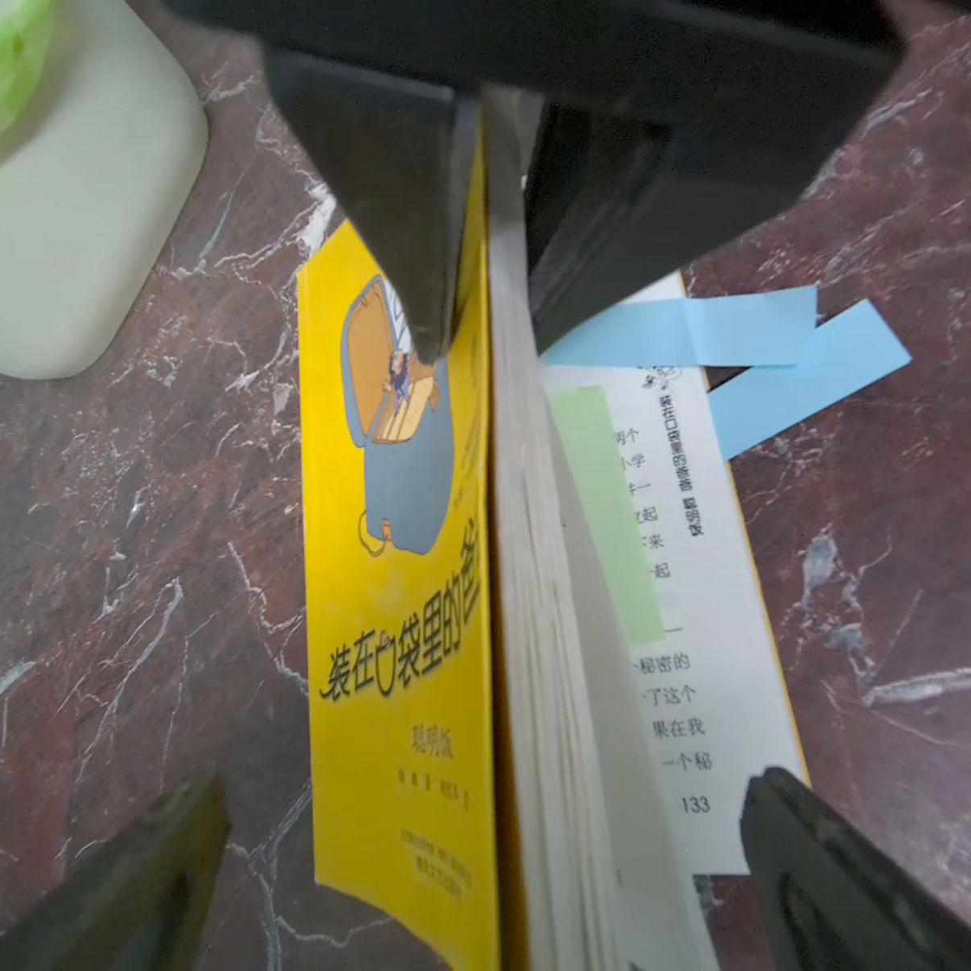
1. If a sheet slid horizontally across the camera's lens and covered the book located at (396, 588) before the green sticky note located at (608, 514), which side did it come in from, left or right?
Left
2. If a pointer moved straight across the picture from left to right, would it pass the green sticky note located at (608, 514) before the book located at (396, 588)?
No
